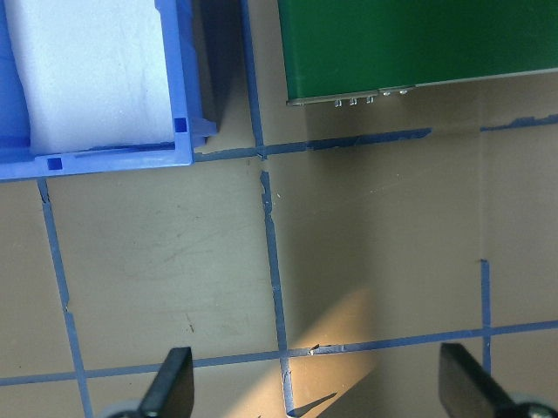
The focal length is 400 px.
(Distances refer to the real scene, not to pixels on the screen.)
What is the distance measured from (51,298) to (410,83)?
1.464 ft

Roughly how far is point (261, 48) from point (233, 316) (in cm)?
29.8

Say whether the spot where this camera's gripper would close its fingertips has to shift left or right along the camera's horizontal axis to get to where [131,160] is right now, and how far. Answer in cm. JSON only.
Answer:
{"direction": "left", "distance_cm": 12.1}

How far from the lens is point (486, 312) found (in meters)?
0.474

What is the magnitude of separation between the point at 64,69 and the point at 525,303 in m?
0.559

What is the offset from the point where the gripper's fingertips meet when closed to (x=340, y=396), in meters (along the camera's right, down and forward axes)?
(0.059, 0.168, 0.330)

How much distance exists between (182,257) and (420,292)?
0.276 meters

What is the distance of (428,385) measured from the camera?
489mm

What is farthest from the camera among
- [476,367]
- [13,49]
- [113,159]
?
[13,49]

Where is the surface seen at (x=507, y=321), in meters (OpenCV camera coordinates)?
(0.267, 0.131, 0.477)

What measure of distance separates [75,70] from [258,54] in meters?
0.179

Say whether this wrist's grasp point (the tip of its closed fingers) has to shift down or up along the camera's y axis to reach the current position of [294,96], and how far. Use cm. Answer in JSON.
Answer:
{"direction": "up", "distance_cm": 15.9}

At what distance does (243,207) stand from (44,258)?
23.1 cm

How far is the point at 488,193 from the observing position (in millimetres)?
449

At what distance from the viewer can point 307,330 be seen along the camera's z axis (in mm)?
474

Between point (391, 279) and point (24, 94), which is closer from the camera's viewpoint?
point (24, 94)

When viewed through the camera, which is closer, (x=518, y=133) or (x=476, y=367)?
(x=476, y=367)

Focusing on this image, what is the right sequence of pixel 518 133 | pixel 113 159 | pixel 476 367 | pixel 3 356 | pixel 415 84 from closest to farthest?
pixel 476 367 → pixel 113 159 → pixel 415 84 → pixel 518 133 → pixel 3 356

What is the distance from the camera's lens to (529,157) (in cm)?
44.3

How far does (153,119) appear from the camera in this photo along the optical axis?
0.397 meters

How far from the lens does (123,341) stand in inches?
18.63

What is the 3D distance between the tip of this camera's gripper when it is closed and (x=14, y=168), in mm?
263

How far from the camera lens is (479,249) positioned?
1.511ft

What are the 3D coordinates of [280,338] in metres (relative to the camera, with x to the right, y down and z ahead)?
(-0.001, 0.150, 0.476)

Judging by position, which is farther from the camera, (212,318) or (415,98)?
(212,318)

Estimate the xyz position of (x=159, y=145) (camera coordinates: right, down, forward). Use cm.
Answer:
(-12.1, -6.4, 40.1)

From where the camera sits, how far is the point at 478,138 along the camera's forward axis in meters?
0.438
